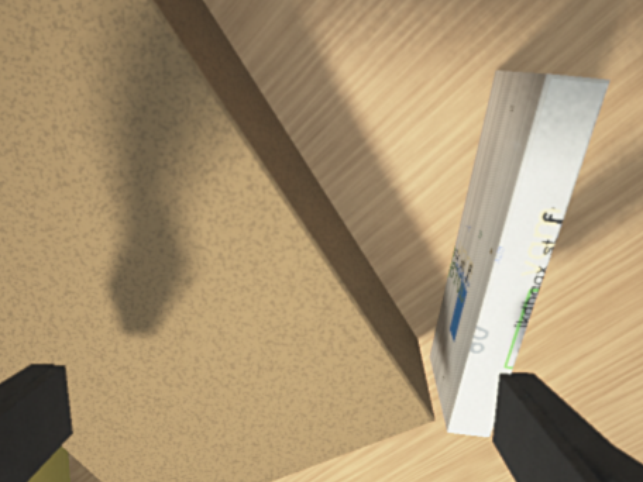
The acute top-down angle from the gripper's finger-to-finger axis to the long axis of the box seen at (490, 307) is 86 degrees.
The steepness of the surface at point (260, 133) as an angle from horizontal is 90 degrees.
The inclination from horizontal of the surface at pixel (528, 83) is 90 degrees.
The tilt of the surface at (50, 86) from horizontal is 0 degrees.
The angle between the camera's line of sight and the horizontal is 66 degrees.
